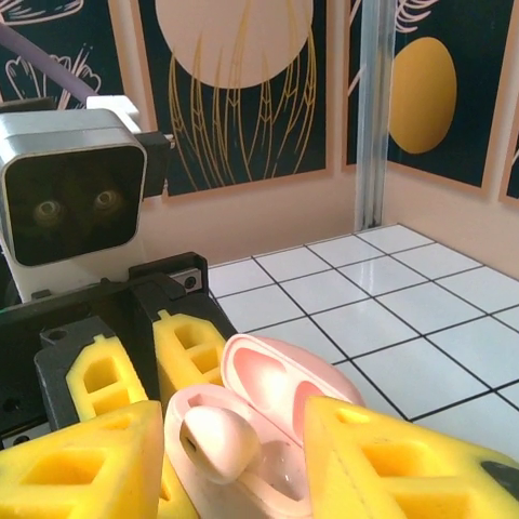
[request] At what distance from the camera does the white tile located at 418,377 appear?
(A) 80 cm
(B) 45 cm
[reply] B
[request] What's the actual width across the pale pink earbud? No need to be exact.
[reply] 2 cm.
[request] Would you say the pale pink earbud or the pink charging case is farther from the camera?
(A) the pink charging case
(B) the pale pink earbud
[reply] A
